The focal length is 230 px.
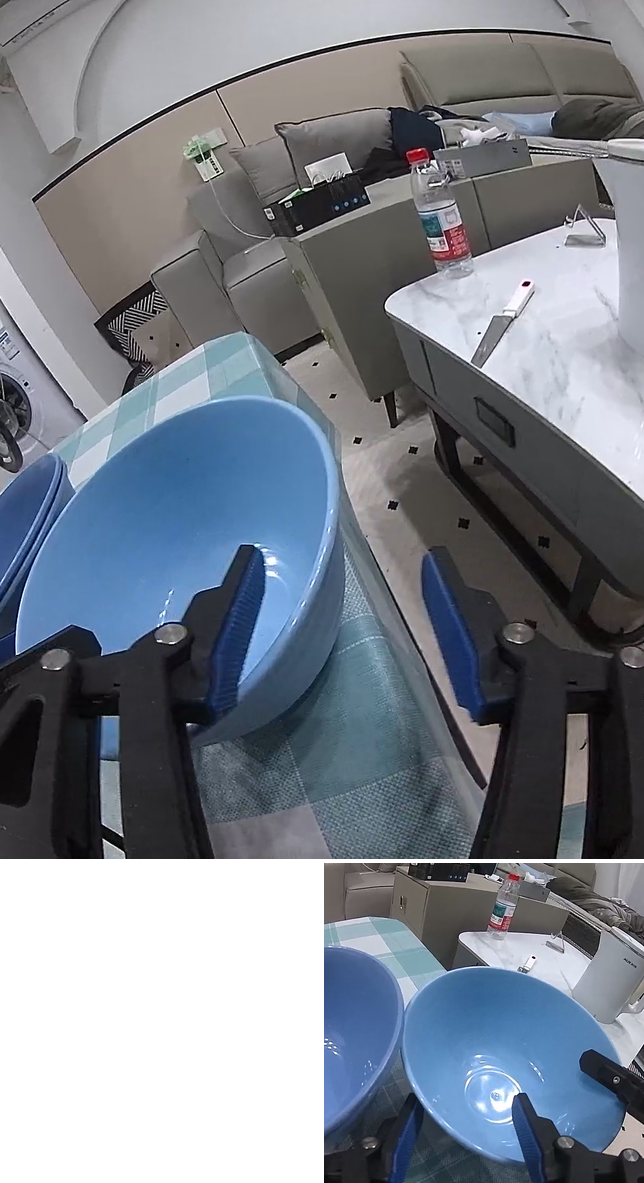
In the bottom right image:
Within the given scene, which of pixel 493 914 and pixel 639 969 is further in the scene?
pixel 493 914

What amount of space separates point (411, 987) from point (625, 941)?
1.534 ft

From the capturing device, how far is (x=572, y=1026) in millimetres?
203

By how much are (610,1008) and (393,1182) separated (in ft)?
1.958

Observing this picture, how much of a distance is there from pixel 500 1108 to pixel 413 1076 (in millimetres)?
105

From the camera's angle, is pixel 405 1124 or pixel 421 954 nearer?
pixel 405 1124

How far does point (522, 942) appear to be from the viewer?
774 mm

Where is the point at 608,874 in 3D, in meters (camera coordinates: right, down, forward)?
(1.848, -2.196, 2.449)

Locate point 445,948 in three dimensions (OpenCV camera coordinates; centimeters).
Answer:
(-13.3, -26.9, 78.6)

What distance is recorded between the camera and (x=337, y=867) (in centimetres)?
73.1

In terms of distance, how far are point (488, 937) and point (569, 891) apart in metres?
1.284

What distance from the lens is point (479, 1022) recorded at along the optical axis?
20.2cm

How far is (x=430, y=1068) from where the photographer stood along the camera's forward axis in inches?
5.84

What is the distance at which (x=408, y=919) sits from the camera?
2.509 ft

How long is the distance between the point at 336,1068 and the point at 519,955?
0.623 metres

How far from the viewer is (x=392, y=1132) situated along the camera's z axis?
7.6 centimetres

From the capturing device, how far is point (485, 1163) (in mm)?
160

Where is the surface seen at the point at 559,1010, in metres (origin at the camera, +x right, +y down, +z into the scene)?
(0.072, -0.013, 0.209)

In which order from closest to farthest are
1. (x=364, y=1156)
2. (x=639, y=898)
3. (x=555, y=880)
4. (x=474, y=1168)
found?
(x=364, y=1156), (x=474, y=1168), (x=555, y=880), (x=639, y=898)

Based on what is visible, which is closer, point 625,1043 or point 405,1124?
point 405,1124

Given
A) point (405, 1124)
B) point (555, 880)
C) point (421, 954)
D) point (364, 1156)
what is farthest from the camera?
point (555, 880)

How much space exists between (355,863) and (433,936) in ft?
4.081

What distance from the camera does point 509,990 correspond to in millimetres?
206
